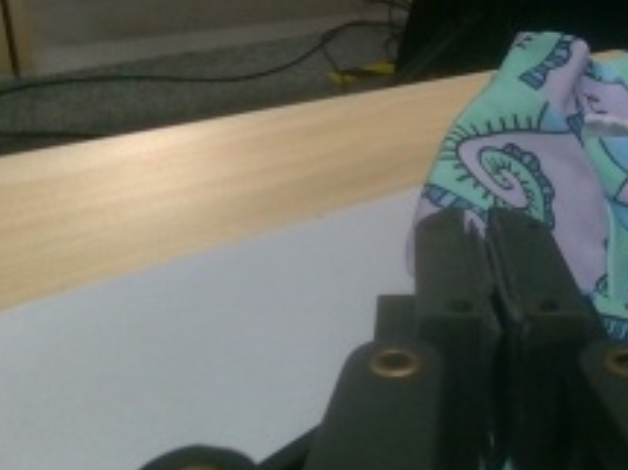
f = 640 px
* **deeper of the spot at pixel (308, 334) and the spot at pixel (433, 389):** the spot at pixel (308, 334)
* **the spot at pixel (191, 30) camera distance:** 1631 mm
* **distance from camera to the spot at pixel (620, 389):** 63 mm
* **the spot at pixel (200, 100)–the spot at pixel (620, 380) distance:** 1440 mm
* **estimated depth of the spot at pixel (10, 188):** 301 mm
